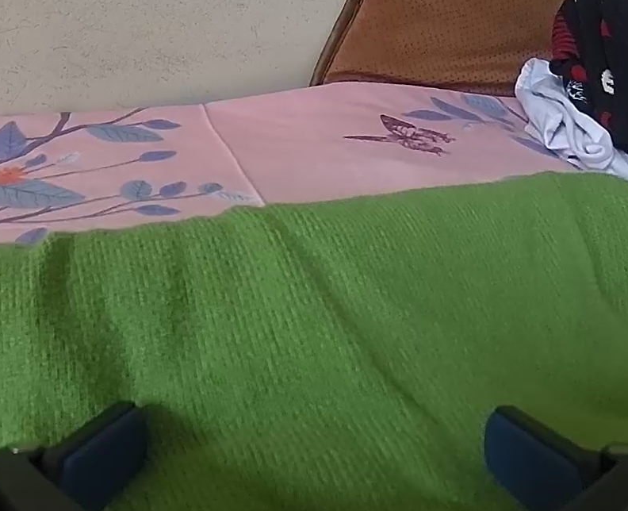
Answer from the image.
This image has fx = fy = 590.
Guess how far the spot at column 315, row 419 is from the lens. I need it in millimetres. 152
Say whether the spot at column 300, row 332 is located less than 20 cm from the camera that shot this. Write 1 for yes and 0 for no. 1
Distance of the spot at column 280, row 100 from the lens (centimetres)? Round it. 45
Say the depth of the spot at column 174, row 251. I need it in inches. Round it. 7
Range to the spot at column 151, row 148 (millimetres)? 375
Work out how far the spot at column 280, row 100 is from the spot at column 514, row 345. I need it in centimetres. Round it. 32
